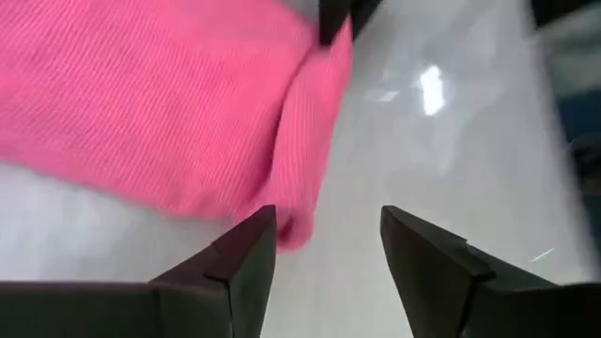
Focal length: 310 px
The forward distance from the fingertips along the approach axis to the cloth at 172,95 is 54mm.
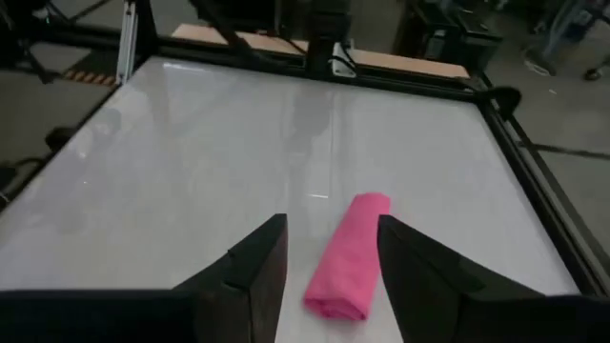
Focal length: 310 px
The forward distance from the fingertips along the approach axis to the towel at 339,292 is 153mm.
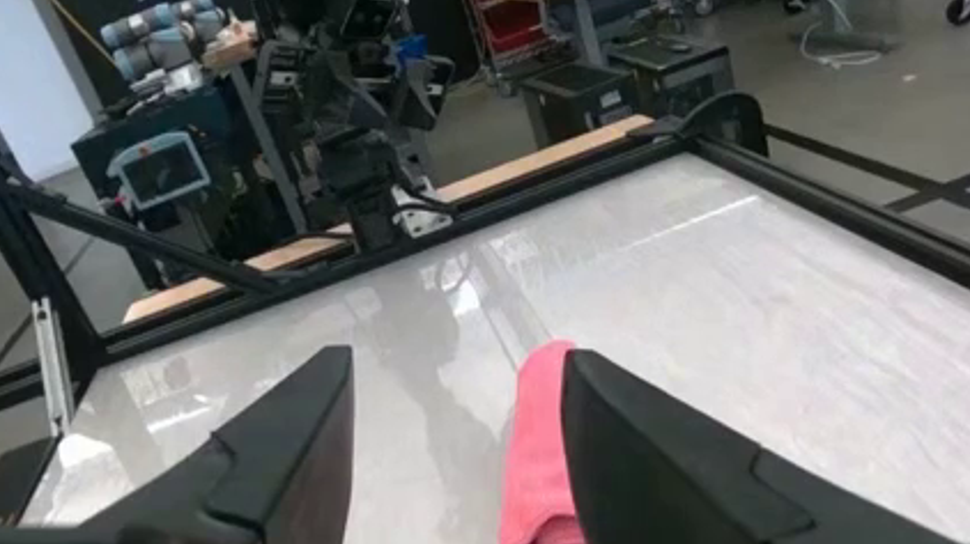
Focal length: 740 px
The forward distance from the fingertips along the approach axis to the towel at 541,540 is 213mm.
